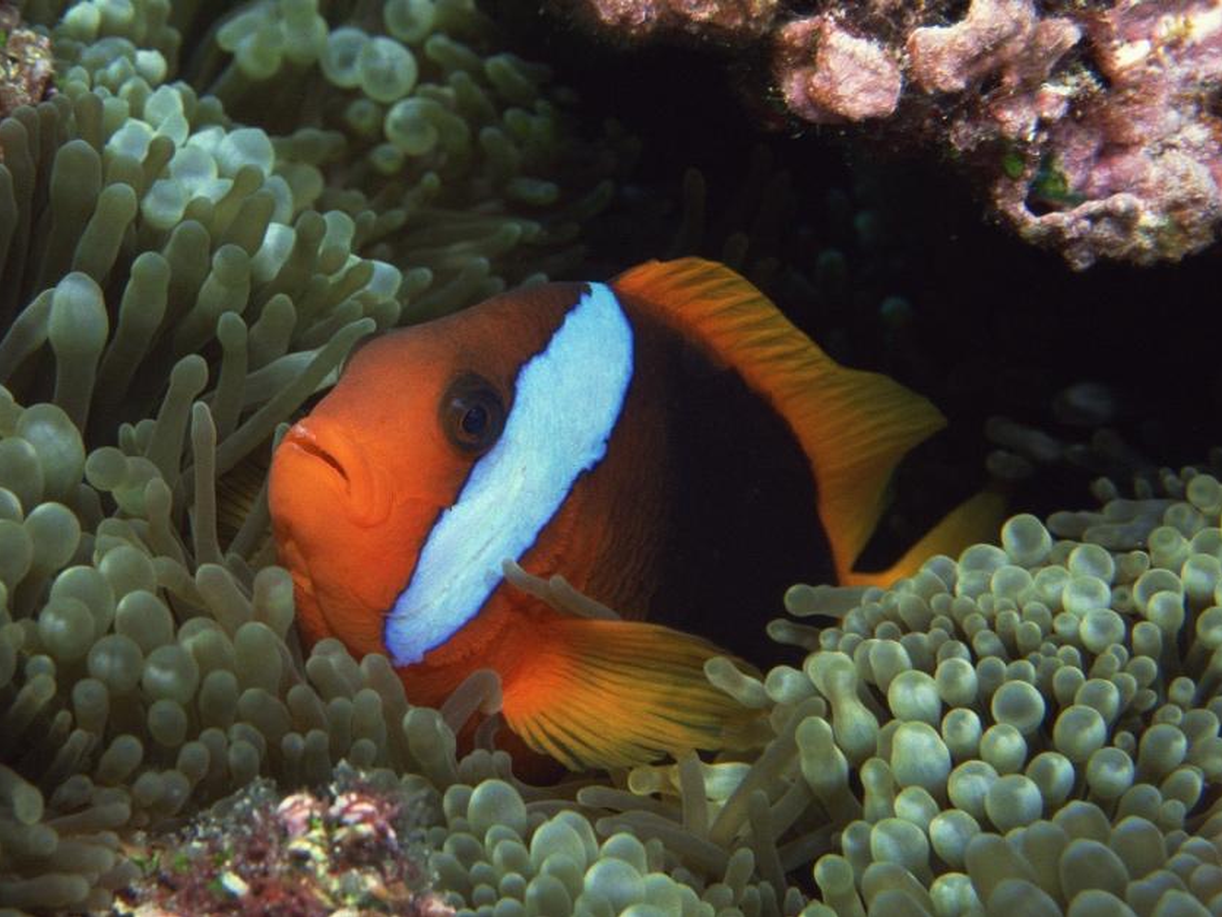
**Jaw opening for the clownfish? (Unit: inches) A rough figure will do.**
2 inches

